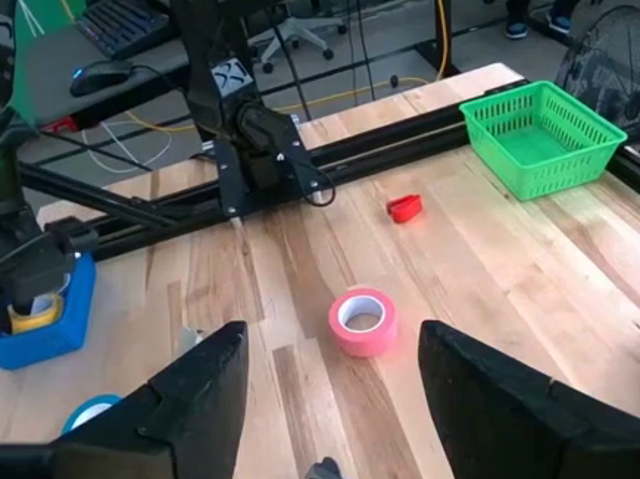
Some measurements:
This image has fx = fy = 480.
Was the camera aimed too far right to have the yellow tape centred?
yes
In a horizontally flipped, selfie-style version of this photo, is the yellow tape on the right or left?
right
